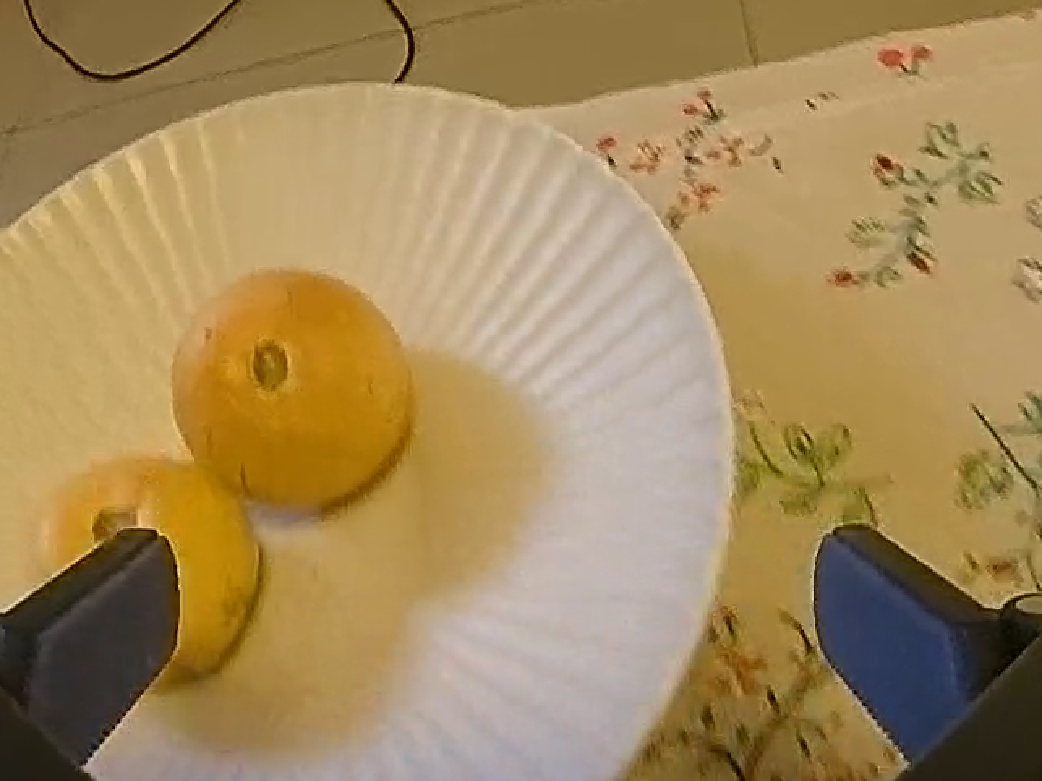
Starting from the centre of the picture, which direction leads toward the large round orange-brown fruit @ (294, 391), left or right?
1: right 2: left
2

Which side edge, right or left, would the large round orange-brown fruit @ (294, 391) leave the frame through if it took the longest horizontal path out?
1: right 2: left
1

